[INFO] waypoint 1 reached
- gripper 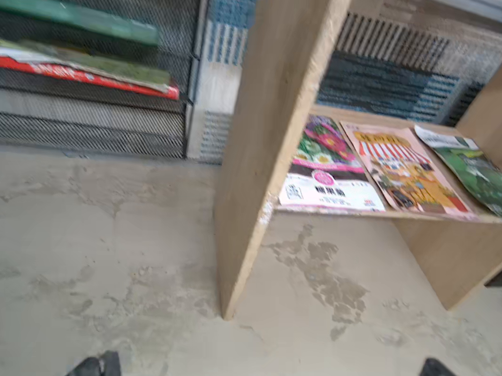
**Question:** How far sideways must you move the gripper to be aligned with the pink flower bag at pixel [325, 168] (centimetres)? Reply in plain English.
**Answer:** 6.6 cm to the right to line up with the pink flower bag at pixel [325, 168].

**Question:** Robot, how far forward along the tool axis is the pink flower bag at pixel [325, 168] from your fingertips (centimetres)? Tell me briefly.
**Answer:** Around 25.1 cm to go.

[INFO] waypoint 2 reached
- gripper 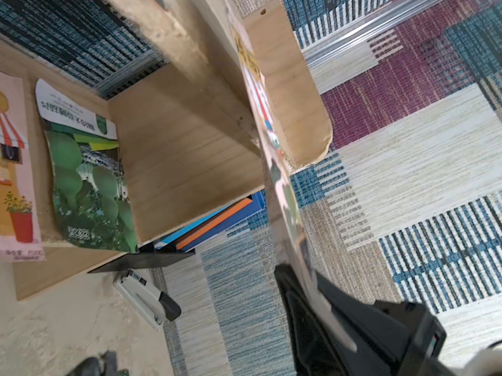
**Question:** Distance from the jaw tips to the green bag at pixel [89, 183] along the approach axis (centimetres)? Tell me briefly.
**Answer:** Around 25.1 cm to go.

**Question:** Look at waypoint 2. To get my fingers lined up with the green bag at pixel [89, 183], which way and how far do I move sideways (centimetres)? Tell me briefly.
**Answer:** Best guess: 18.9 cm to the left.

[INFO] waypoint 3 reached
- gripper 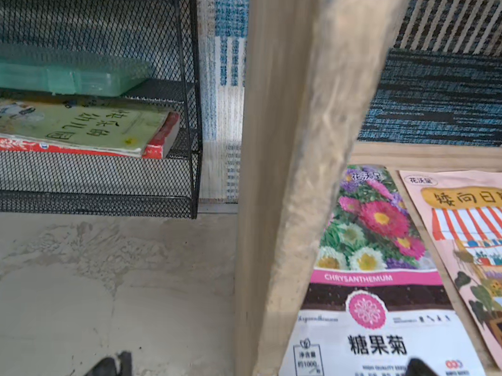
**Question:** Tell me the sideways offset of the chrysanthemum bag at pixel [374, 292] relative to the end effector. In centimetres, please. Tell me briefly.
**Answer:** 6.9 cm to the right, more or less.

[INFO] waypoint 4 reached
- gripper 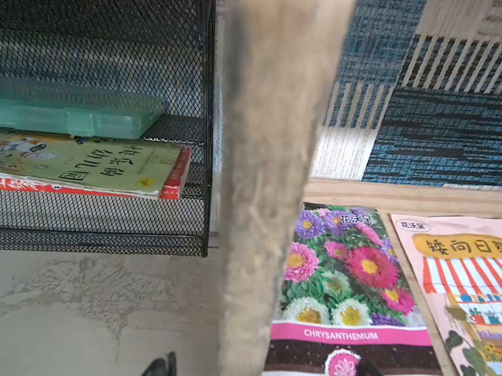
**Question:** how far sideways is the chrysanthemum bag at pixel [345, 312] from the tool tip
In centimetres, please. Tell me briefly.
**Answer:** Approximately 5.1 cm to the right.

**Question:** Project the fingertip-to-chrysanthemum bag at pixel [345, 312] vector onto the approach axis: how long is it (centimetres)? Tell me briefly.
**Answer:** Looks like 8.5 cm.

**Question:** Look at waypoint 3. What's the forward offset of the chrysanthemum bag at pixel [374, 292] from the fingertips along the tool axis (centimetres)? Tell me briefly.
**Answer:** Approx. 8.9 cm.

